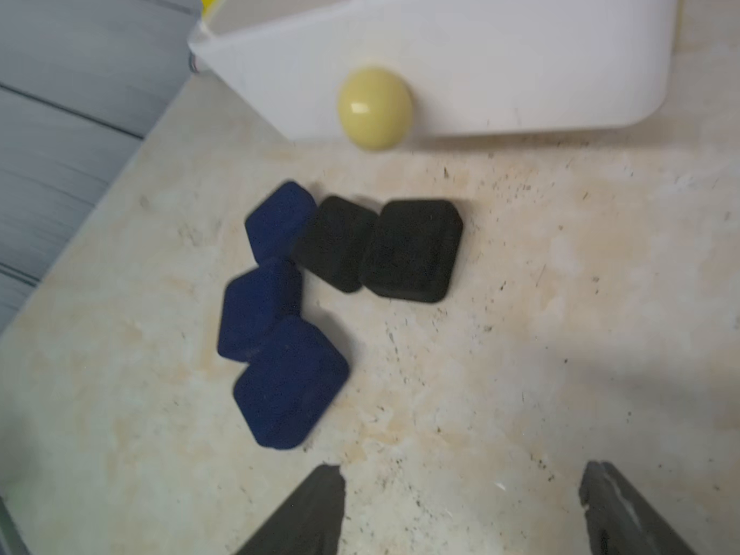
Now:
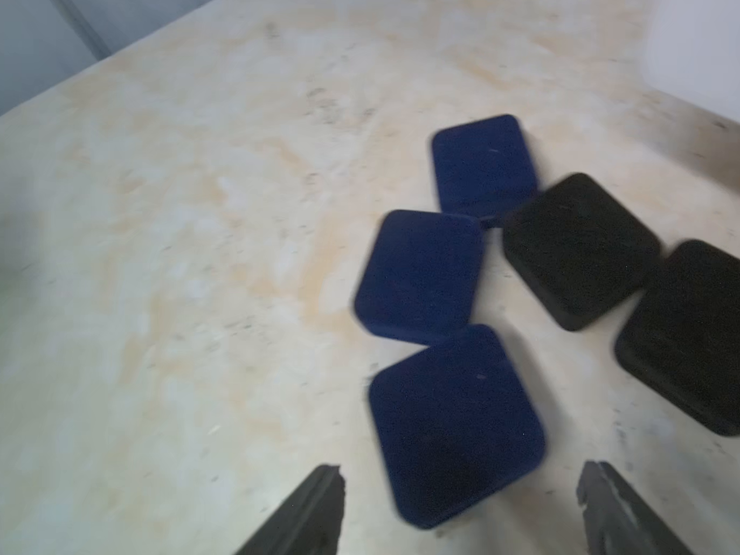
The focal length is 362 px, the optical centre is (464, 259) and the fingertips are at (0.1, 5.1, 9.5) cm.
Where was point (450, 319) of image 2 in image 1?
[270, 325]
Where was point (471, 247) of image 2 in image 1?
[275, 275]
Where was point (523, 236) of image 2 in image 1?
[302, 252]
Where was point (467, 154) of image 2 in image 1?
[266, 220]
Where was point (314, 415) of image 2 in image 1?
[225, 429]
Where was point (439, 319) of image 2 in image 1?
[264, 328]
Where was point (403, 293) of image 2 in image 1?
[243, 326]
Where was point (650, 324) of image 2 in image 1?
[374, 263]
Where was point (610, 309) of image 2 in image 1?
[362, 267]
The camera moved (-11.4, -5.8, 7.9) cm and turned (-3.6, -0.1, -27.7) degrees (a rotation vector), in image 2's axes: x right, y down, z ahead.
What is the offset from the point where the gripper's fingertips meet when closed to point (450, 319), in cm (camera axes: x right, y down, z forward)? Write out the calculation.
Same point in image 1: (270, 325)
Lens distortion: small
With the camera's turn undone = (270, 325) rotated by (3.6, 0.1, 27.7) degrees = (268, 206)
Disparity in x = 268 - 450 = -182 px
Pixels from centre = 268 - 464 = -196 px
Depth = (focal length * move right - pixels from centre * move ahead) / disparity = (362 * (-11.4) - (-196) * 7.9) / (-182) = (-4126.8 - (-1548.4)) / (-182) = -2578.4 / (-182) = 14.2 cm
Right of the camera ~ -0.5 cm
Down from the camera ~ 2.2 cm
From the fingertips = (right, down, depth) - fingertips = (-0.5, 2.2, 14.2) - (0.1, 5.1, 9.5) = (-0.6, -2.9, 4.7) cm
If I closed now, would that point be between the fingertips? no
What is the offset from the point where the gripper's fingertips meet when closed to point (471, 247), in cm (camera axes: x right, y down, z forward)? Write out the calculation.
Same point in image 1: (275, 275)
Lens distortion: small
With the camera's turn undone = (275, 275) rotated by (3.6, 0.1, 27.7) degrees = (294, 163)
Disparity in x = 294 - 471 = -177 px
Pixels from centre = 294 - 464 = -170 px
Depth = (focal length * move right - pixels from centre * move ahead) / disparity = (362 * (-11.4) - (-170) * 7.9) / (-177) = (-4126.8 - (-1343)) / (-177) = -2783.8 / (-177) = 15.7 cm
Right of the camera = (x - centre x) * depth / focal length = (471 - 464) * 15.7 / 362 = 0.3 cm
Down from the camera = (y - centre y) * depth / focal length = (247 - 259) * 15.7 / 362 = -0.5 cm
From the fingertips = (right, down, depth) - fingertips = (0.3, -0.5, 15.7) - (0.1, 5.1, 9.5) = (0.2, -5.6, 6.2) cm
If I closed now, would that point be between the fingertips? no
